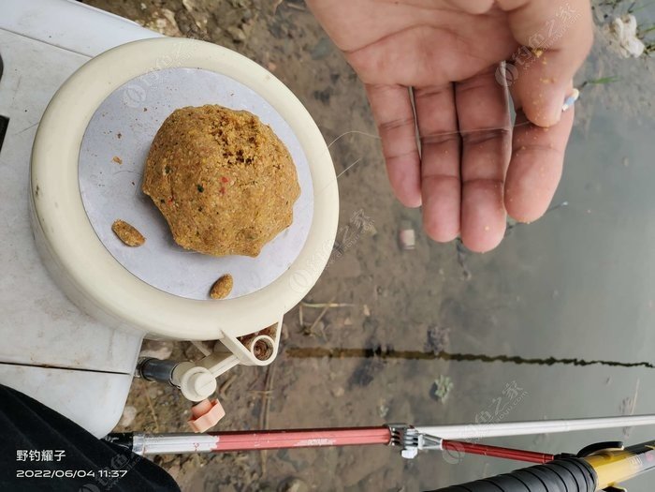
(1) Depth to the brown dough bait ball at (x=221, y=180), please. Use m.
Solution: 0.469 metres
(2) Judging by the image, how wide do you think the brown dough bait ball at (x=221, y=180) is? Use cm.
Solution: 9.5 centimetres
